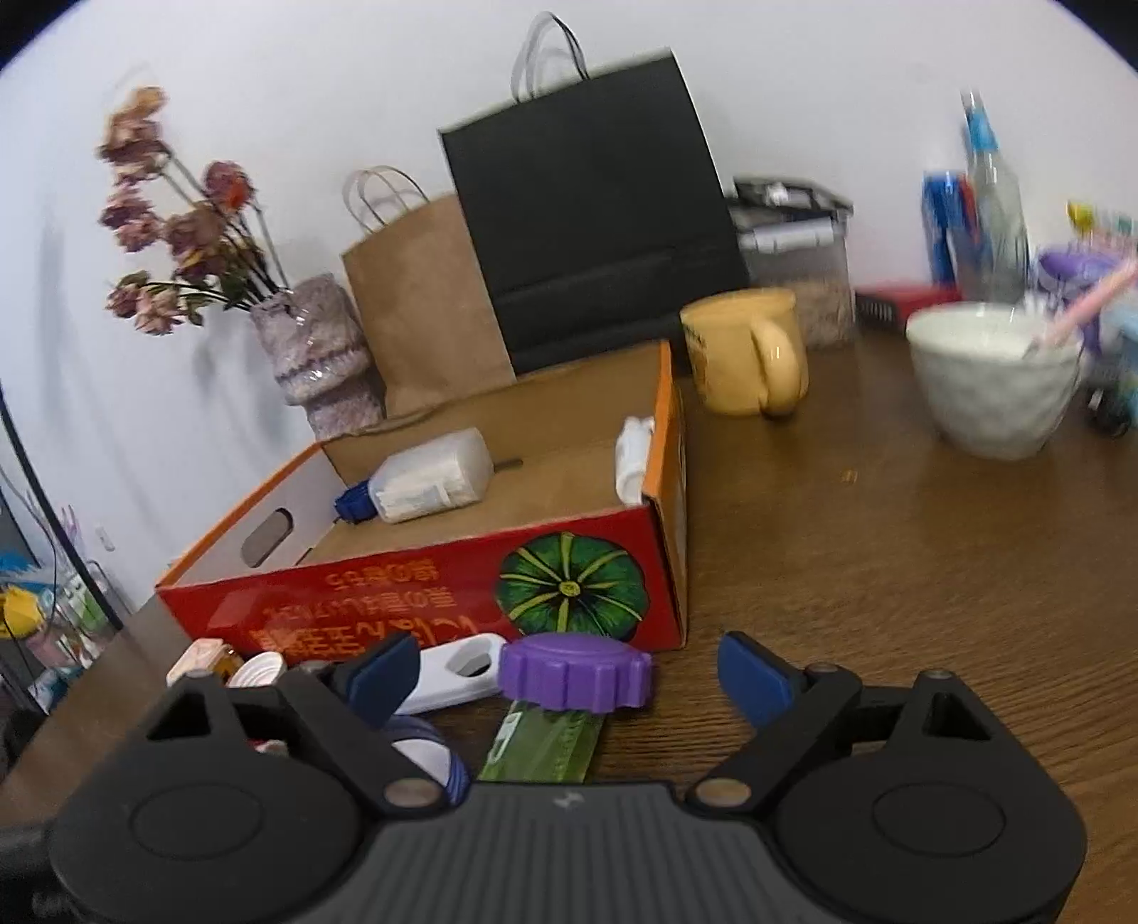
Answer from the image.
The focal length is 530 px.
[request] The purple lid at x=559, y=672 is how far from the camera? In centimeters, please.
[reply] About 16.0 centimeters.
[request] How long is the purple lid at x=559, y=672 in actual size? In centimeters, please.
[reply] About 5.0 centimeters.
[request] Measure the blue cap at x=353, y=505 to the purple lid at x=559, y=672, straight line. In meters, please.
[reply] About 0.323 meters.
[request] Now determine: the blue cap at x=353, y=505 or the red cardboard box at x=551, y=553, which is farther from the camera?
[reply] The blue cap.
